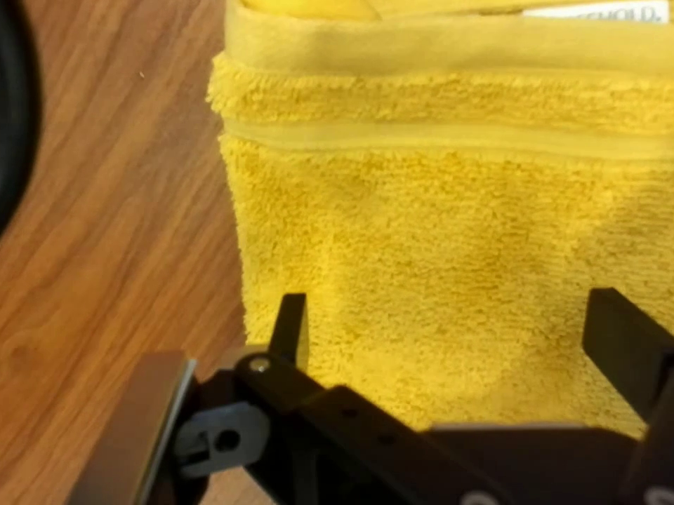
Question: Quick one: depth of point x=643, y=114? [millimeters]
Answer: Approximately 149 millimeters

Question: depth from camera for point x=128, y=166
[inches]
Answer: Approximately 8.0 inches

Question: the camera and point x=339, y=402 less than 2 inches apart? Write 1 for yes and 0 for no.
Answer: 0

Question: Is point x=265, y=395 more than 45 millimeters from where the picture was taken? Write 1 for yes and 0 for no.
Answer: 1

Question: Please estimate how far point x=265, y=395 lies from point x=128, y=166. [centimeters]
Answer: Approximately 13.4 centimeters

